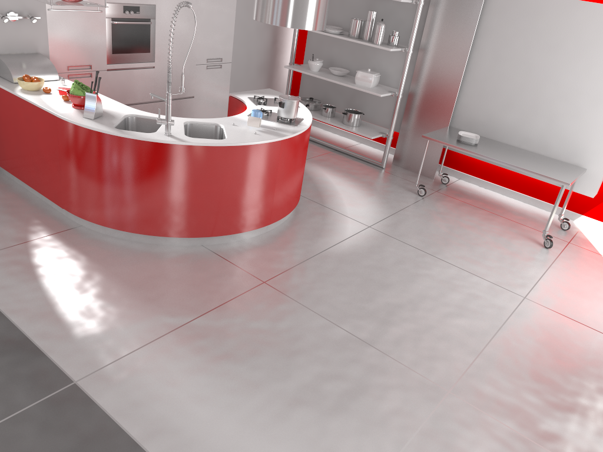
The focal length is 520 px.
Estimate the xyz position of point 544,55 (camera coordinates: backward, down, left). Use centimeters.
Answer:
(-537, -175, -250)

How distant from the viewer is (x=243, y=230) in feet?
14.2

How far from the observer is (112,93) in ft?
18.2

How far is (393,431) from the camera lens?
2795mm

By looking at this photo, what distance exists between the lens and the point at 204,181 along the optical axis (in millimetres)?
3935

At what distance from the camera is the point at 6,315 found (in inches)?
124

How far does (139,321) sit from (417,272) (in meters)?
2.26

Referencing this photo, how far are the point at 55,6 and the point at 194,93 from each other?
1957 mm

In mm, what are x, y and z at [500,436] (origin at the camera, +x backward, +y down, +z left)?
(-2867, 1159, -1091)

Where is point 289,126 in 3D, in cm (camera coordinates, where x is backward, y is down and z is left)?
(-447, -85, 10)

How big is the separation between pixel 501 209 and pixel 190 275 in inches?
147

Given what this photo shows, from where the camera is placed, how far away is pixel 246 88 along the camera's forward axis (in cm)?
712

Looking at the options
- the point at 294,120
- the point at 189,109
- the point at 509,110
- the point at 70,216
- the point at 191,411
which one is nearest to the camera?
the point at 191,411

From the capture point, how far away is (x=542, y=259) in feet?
16.1

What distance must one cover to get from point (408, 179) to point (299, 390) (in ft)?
12.8

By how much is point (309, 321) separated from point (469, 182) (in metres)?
3.82

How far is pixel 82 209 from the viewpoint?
13.5ft

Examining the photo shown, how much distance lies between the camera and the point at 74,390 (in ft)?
8.95

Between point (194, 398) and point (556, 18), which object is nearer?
point (194, 398)

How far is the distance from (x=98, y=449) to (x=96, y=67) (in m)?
4.06

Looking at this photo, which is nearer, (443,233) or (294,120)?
(294,120)

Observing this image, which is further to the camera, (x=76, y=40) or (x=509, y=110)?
(x=509, y=110)

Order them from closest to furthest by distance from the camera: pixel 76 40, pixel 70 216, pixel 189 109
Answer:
pixel 70 216, pixel 76 40, pixel 189 109
